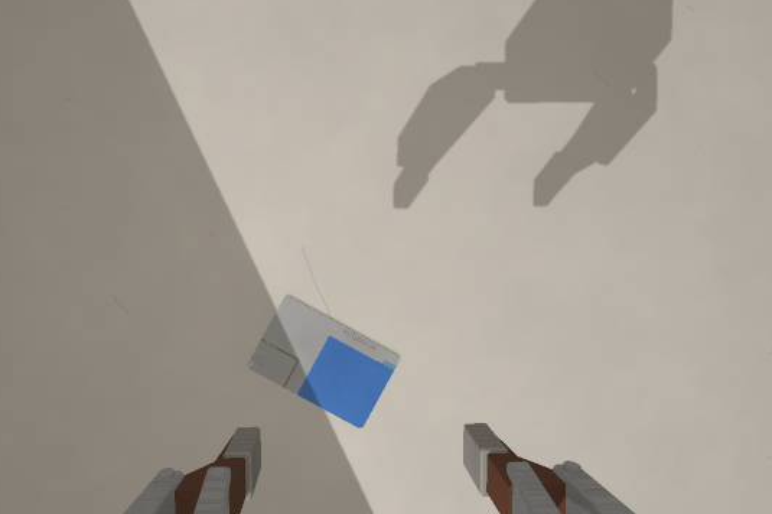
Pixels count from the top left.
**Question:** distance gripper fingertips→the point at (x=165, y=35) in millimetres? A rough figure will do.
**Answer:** about 266 millimetres

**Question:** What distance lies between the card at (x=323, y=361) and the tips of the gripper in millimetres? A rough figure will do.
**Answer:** about 108 millimetres

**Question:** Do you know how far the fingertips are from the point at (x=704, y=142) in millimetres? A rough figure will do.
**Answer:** about 296 millimetres

